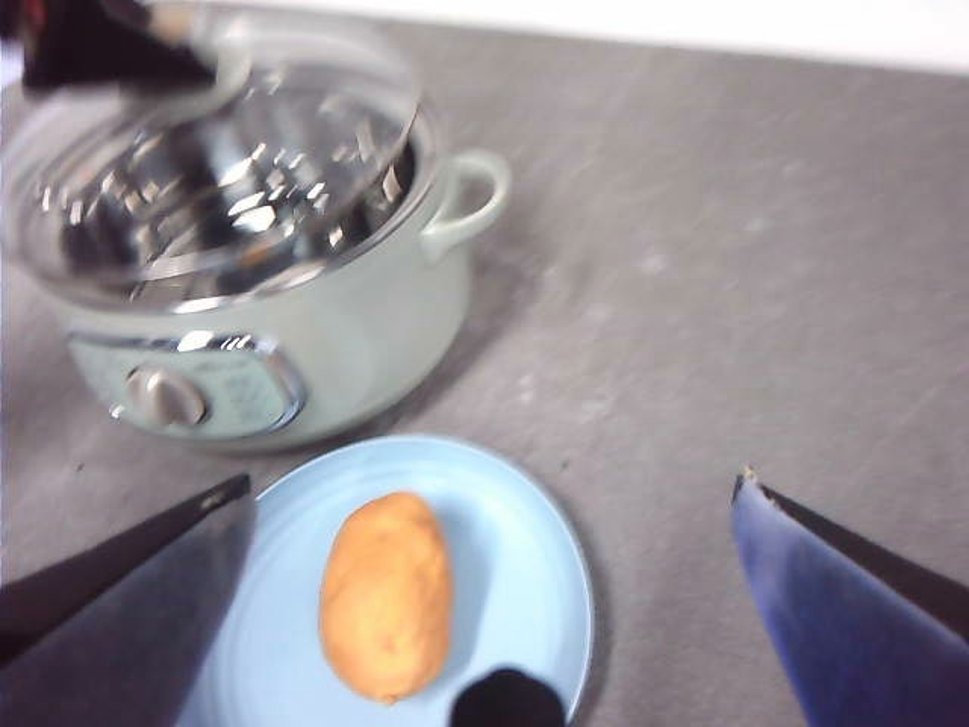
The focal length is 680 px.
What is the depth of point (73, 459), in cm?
43.3
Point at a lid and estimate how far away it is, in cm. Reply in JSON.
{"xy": [137, 190], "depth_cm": 43.3}
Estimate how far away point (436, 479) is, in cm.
39.2
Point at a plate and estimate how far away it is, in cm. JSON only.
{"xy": [523, 591], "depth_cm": 35.2}
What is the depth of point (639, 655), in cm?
33.1
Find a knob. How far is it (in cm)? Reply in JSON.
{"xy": [162, 394], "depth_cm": 34.1}
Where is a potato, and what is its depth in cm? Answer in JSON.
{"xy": [385, 599], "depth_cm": 29.7}
